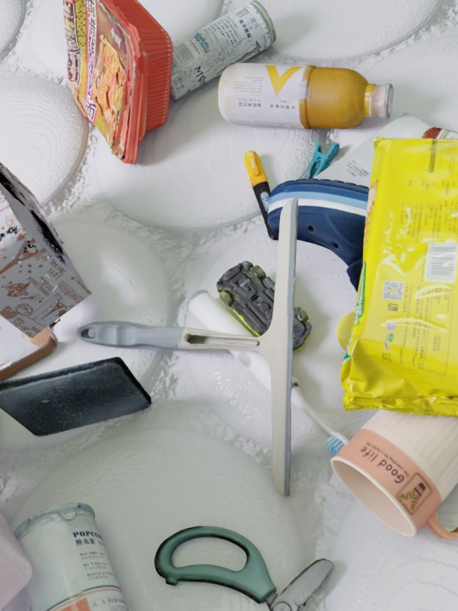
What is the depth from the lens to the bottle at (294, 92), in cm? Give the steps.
Edges: (218, 90), (392, 102)
True size across the view: about 19.1 cm
Apparent size = sqrt((392 - 218)^2 + (102 - 90)^2) = 174 px
Focal length: about 780 px
Distance = focal length * true size / apparent size = 780 * 19.1 / 174 = 85.6 cm
